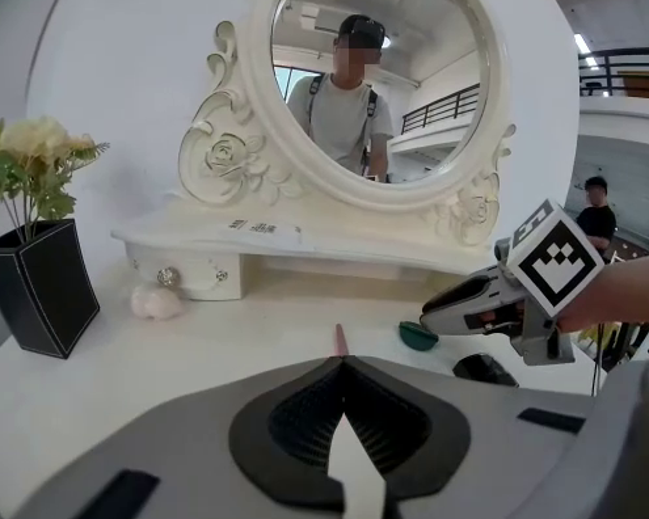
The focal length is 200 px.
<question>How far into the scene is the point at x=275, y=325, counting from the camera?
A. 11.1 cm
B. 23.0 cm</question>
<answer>B</answer>
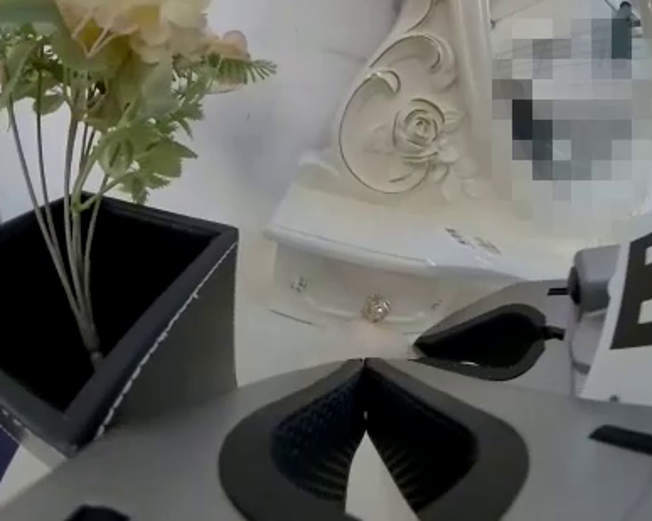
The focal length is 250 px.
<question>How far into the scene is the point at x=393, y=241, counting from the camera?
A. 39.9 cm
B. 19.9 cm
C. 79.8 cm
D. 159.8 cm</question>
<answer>B</answer>
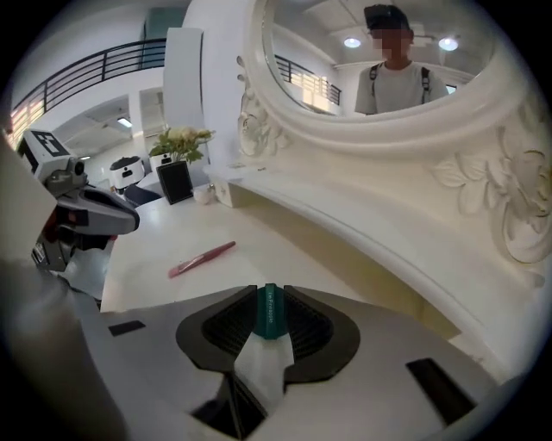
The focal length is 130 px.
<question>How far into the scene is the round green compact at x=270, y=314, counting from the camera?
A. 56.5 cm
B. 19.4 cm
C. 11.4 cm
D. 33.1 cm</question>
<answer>C</answer>
